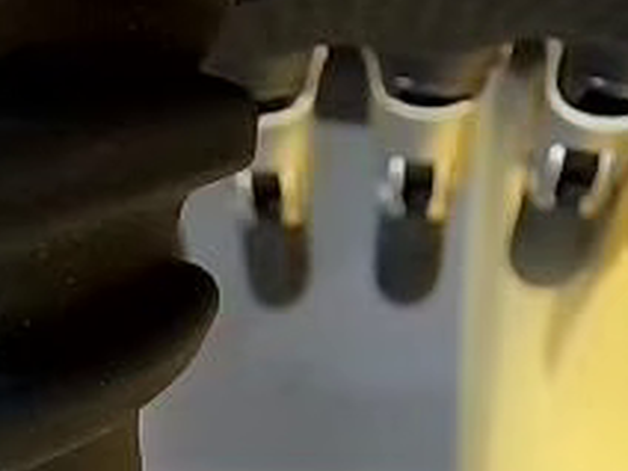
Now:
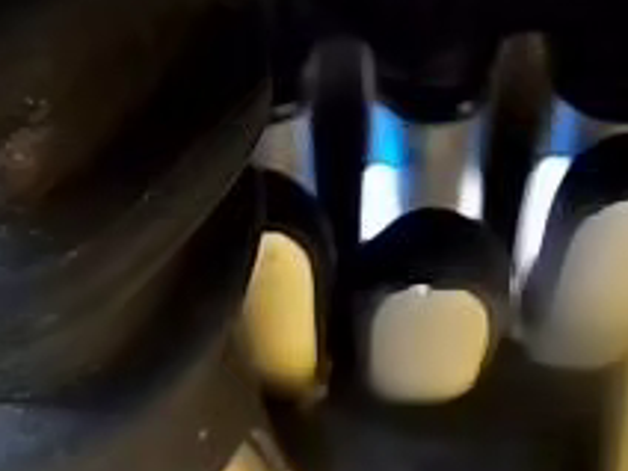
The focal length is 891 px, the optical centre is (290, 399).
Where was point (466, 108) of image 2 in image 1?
moved
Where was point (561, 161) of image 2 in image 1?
moved
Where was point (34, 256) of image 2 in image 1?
on the gripper
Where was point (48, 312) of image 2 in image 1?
on the gripper
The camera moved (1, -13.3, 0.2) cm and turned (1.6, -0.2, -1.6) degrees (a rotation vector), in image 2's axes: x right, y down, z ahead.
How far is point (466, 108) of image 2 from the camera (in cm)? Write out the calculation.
Match in image 1: it moved, so can't triangulate
Depth by eye: about 10.8 cm
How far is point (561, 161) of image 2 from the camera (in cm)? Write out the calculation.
Match in image 1: it moved, so can't triangulate
Depth by eye: about 10.6 cm
